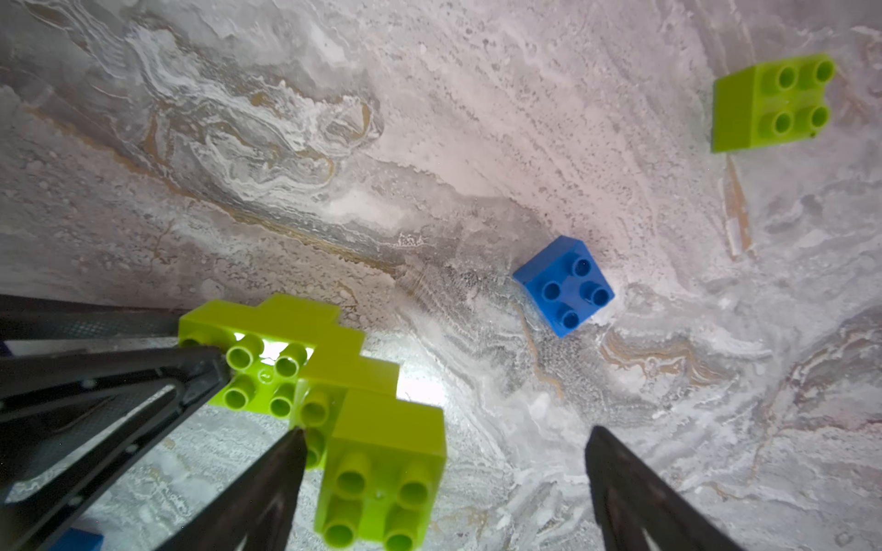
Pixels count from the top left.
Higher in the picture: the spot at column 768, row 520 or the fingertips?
The fingertips
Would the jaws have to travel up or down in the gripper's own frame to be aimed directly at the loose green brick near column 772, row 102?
Up
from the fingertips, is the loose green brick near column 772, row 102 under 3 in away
Nope
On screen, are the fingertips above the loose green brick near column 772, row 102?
Nope
